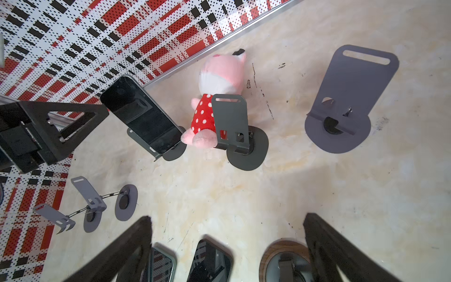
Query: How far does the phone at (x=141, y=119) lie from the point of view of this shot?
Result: 11.6 in
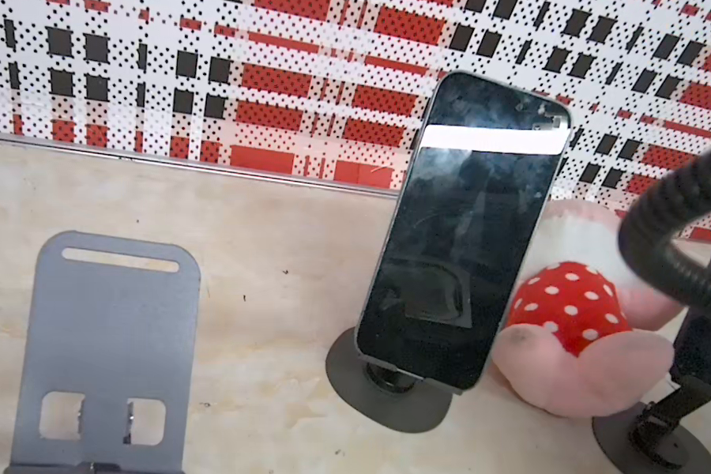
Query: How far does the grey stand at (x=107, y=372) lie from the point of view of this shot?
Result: 7.6 in
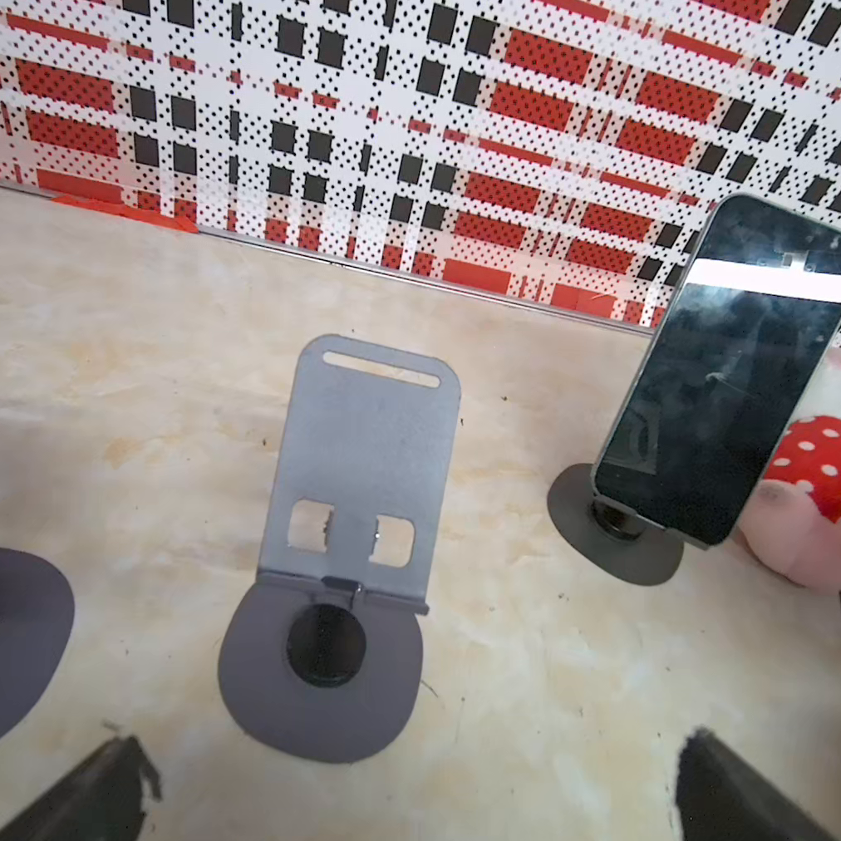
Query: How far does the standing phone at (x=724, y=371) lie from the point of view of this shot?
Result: 10.5 in
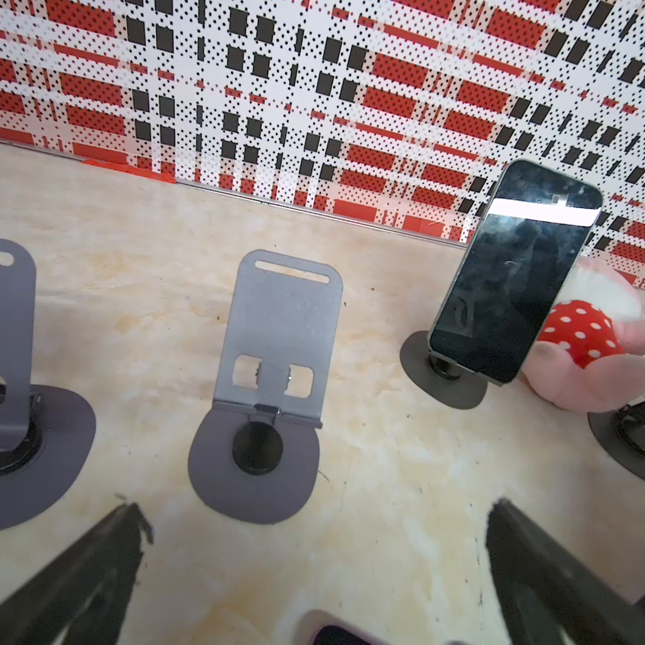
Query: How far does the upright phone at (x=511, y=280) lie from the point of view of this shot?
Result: 10.6 in
